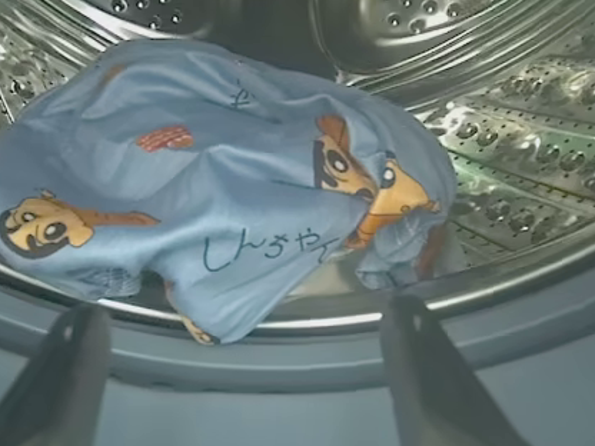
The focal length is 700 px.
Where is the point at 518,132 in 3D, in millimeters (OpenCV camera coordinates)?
(126, -52, 401)

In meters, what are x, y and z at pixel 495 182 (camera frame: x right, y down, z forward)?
(0.111, -0.023, 0.395)

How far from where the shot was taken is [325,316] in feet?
0.739

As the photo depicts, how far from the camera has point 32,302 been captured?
0.217 meters

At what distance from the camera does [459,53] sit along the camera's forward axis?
0.435m

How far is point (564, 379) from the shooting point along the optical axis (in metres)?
0.190

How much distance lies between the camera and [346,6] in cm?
43.6

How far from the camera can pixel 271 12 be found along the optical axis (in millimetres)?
440

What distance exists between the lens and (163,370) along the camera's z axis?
21.6 cm

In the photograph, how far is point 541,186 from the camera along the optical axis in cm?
37.5

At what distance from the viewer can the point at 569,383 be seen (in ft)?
0.616
